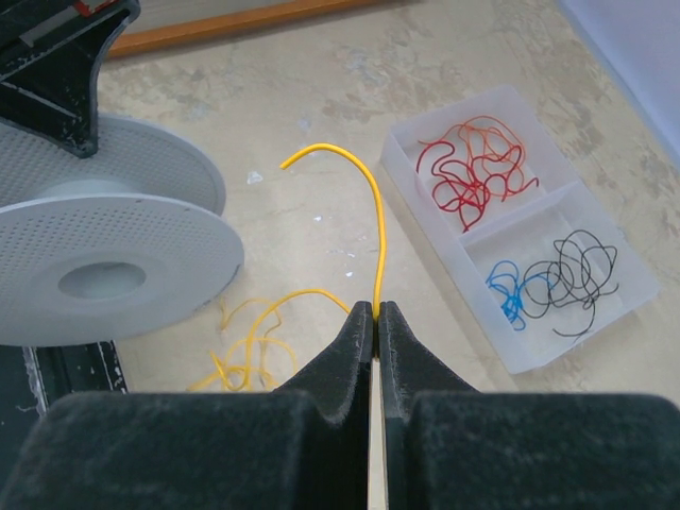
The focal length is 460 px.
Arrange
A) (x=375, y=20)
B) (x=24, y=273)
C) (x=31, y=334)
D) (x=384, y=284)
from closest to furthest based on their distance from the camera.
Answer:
(x=24, y=273)
(x=31, y=334)
(x=384, y=284)
(x=375, y=20)

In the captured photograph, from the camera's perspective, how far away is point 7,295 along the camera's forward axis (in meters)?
0.31

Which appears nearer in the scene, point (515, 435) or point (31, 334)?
point (515, 435)

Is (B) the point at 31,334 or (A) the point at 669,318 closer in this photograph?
(B) the point at 31,334

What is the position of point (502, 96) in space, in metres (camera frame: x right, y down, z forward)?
(0.194, -0.190, 0.538)

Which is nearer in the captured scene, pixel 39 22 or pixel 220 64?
pixel 39 22

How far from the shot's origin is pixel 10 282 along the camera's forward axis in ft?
0.96

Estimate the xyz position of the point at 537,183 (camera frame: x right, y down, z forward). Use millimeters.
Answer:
(237, -86, 536)

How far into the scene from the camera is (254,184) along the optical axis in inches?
20.33

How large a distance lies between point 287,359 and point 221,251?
0.14 meters

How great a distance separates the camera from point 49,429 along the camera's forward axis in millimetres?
35

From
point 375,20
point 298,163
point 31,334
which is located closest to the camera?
point 31,334

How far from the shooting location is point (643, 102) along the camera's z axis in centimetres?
61.8

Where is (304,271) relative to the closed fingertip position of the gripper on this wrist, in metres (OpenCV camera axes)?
(-0.047, 0.000, 0.333)

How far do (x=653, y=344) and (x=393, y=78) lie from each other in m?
0.44

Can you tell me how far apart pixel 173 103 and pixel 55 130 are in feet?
0.92

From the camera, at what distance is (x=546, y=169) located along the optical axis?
0.52m

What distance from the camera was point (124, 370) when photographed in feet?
1.42

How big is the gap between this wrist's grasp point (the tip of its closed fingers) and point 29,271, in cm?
24.5

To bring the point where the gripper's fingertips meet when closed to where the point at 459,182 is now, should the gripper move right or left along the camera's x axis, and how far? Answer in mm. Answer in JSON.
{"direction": "right", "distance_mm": 128}

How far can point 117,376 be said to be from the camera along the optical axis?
42.9cm

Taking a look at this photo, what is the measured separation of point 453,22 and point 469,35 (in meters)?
0.03

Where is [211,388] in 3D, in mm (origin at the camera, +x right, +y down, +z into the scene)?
(-116, 123, 432)

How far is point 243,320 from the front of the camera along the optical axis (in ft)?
1.50

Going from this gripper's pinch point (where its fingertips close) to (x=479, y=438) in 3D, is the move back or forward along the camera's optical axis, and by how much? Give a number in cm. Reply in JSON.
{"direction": "back", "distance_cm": 11.8}

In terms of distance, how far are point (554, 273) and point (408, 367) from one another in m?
0.46

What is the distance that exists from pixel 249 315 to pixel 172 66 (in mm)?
322
